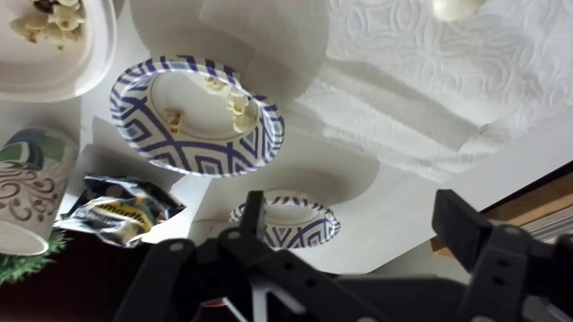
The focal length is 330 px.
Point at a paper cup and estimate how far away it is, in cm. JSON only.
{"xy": [38, 153], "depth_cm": 33.6}
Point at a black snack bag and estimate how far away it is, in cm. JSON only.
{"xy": [124, 205], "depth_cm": 44.3}
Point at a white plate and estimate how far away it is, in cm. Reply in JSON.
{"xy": [46, 75], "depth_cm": 28.4}
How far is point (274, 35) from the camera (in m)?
0.25
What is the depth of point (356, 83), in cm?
28.5
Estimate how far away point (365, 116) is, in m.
0.32
